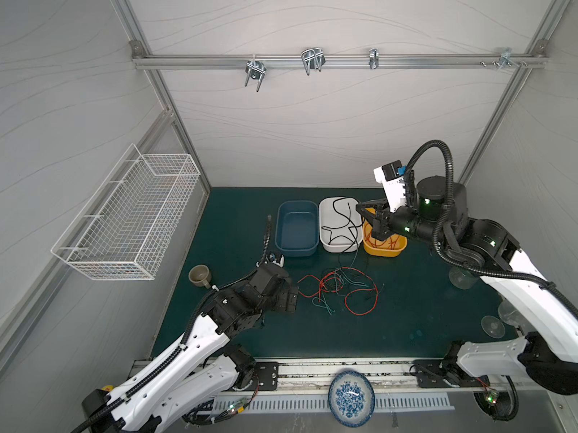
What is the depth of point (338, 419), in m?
0.648
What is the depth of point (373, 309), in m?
0.861
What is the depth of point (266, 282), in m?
0.545
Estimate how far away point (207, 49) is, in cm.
81.2
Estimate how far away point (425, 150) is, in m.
0.412
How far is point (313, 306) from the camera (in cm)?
87.3
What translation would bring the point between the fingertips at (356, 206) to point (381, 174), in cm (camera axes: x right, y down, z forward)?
3.7, -5.9, -9.1
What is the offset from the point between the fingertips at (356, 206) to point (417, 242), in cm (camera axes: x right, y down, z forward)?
9.6, 6.7, -12.0
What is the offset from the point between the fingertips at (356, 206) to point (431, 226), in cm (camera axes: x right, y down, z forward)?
10.2, 3.6, -16.7
